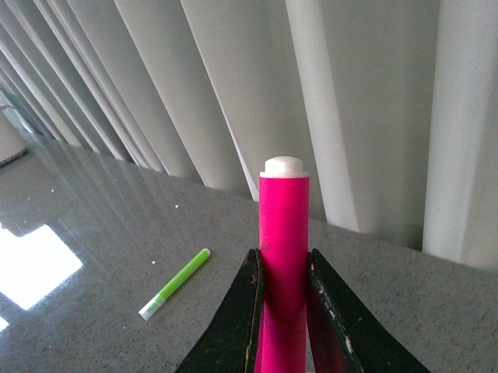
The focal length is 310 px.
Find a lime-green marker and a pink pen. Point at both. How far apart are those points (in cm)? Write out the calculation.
Lime-green marker: pixel (177, 281), depth ≈ 45.5 cm
Pink pen: pixel (284, 183), depth ≈ 9.1 cm
Difference across the image ≈ 18.0 cm
Depth difference = 45.5 - 9.1 = 36.4 cm
Straight-line distance = sqrt(difference across the image^2 + depth difference^2) = sqrt(18.0^2 + 36.4^2) = 40.6 cm
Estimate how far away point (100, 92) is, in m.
0.702
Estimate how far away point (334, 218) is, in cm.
46.5
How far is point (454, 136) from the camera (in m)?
0.271
